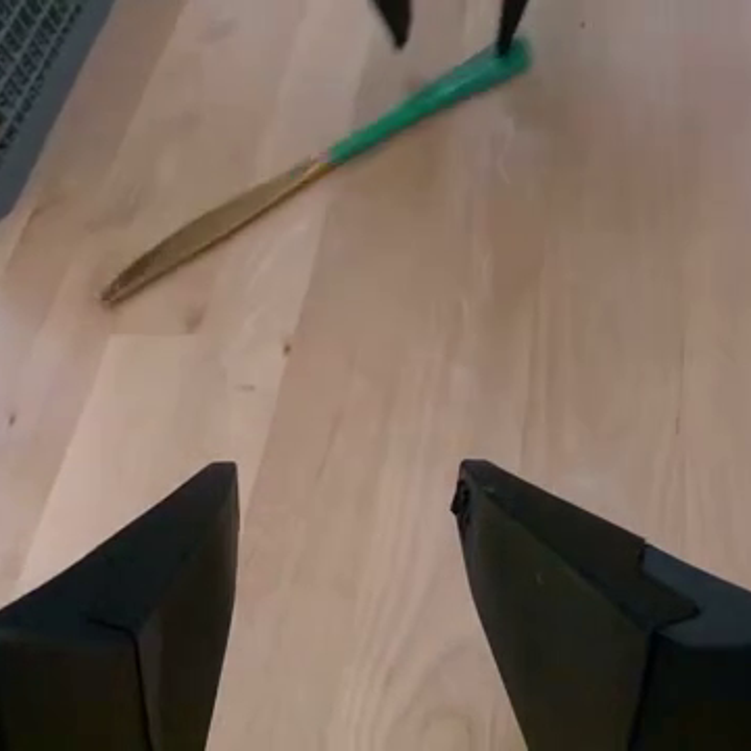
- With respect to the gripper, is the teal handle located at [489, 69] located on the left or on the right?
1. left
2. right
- 2
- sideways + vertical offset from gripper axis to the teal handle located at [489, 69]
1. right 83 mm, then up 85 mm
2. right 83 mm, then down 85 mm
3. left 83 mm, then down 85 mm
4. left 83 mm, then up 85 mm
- 1
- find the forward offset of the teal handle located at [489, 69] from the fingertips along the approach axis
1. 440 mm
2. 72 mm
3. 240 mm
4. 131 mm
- 3
